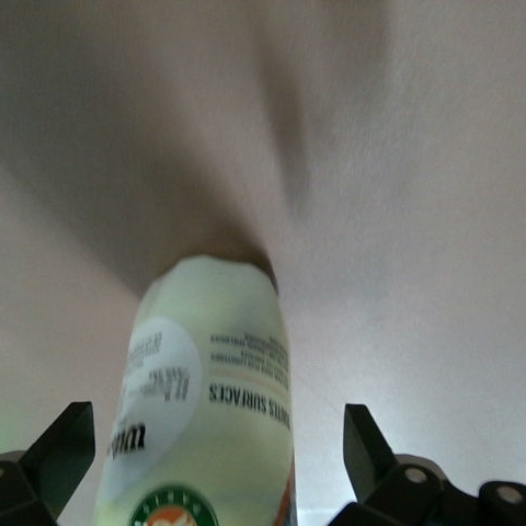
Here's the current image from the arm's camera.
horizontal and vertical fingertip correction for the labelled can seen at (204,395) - Left: 0.4 cm, up: 2.1 cm
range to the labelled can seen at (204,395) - 14.4 cm
